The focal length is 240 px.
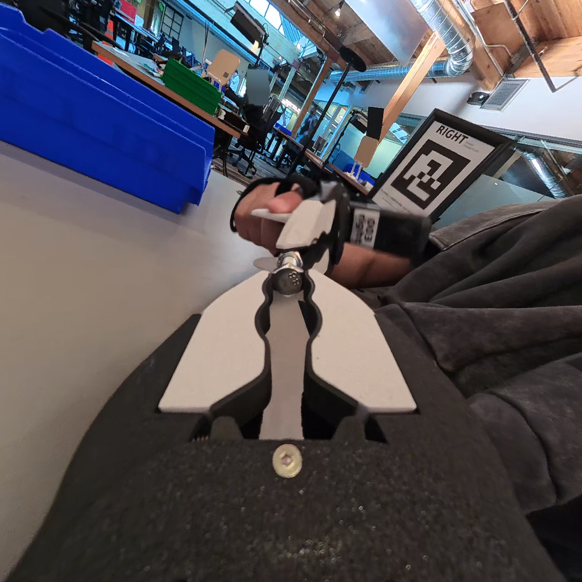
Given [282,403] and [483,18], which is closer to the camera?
[282,403]

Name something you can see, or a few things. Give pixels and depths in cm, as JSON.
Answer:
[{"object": "bolt", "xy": [289, 277], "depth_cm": 12.6}]

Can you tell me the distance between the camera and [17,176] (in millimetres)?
246

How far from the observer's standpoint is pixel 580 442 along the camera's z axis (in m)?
0.18

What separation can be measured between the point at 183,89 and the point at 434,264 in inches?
64.06

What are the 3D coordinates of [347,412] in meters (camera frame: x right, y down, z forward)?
(0.015, 0.032, 0.065)

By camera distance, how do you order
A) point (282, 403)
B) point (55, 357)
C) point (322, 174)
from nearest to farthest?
point (55, 357) < point (282, 403) < point (322, 174)

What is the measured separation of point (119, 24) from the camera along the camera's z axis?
13.151 feet

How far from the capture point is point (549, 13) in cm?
278.8

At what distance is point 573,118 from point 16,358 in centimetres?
476.7

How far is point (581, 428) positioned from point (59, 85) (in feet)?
1.82

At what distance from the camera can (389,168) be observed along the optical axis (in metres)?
0.79

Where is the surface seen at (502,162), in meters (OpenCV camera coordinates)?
(3.108, -1.899, 3.595)

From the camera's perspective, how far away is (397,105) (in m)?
3.57

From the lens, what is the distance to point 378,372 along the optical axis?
0.07m

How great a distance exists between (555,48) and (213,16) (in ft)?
18.91

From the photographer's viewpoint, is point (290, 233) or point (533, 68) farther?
point (533, 68)

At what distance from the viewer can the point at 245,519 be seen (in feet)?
0.14
